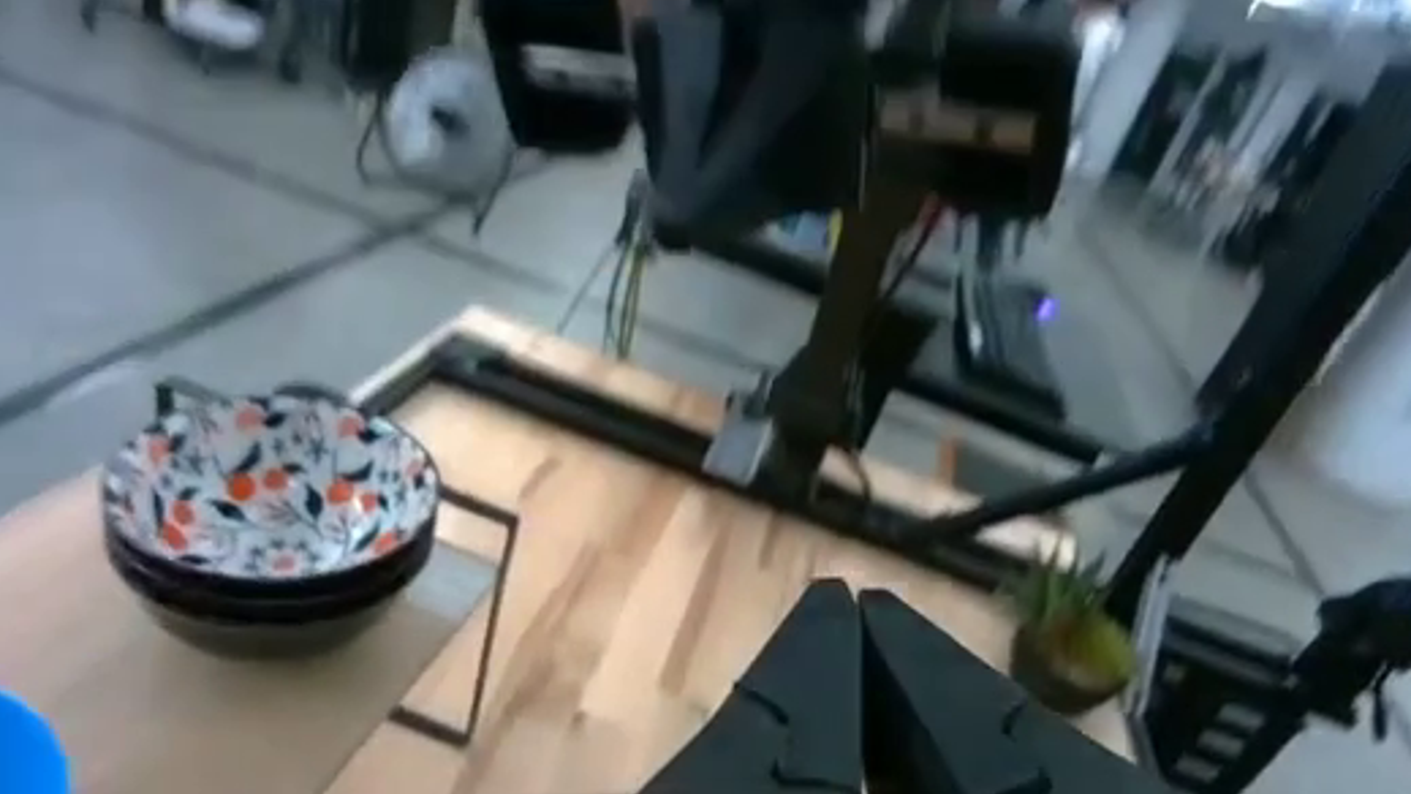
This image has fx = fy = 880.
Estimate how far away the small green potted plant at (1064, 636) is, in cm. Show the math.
Actual size ≈ 12.0 cm
Endpoints: (1015, 636), (1129, 636)
Size in the image = 1129 - 1015 = 114 px
Distance = focal length × actual size / size in the image = 880 × 12.0 / 114 = 92.6 cm
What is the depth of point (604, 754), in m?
0.70
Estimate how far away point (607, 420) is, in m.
1.19
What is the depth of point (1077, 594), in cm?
95.3
